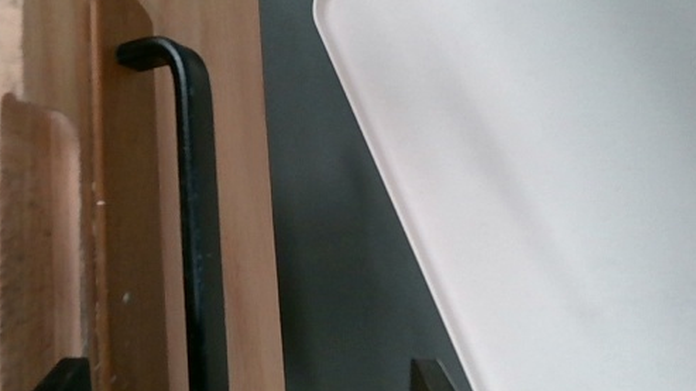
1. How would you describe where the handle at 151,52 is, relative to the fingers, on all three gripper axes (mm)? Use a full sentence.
For the tool tip to get to the handle at 151,52, move it 30 mm to the left, 91 mm up and 27 mm forward.
